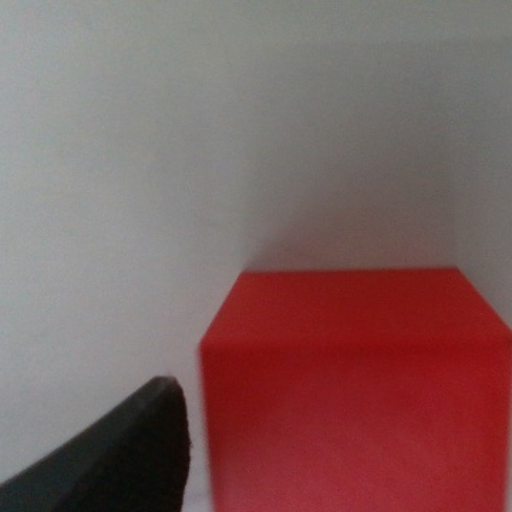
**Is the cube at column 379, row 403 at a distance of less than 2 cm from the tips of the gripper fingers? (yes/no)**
yes

